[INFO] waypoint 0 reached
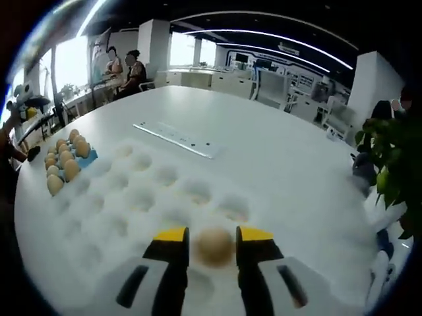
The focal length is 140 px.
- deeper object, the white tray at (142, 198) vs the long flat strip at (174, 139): The long flat strip
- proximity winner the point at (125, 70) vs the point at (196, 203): The point at (196, 203)
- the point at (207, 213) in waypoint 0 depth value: 148 millimetres
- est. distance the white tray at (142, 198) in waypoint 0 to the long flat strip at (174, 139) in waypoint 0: 192 millimetres
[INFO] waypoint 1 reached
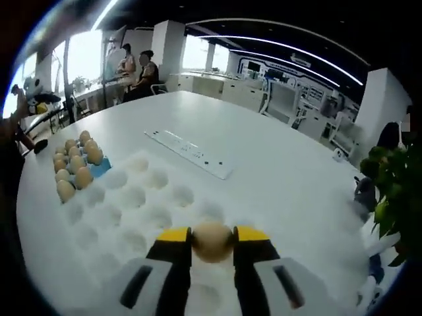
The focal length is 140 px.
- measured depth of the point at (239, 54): 5477 millimetres
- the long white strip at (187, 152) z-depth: 335 millimetres
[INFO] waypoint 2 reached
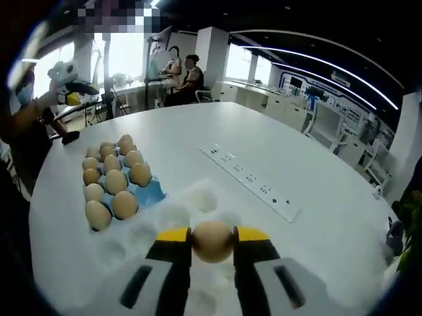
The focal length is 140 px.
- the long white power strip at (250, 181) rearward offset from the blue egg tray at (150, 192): 87 millimetres
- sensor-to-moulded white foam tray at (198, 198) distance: 203 millimetres
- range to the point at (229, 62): 4152 millimetres
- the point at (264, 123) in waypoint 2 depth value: 662 millimetres
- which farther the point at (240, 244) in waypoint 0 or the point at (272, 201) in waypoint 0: The point at (272, 201) in waypoint 0
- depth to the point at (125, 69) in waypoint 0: 1454 millimetres
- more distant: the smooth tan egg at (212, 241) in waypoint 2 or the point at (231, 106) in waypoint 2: The point at (231, 106) in waypoint 2
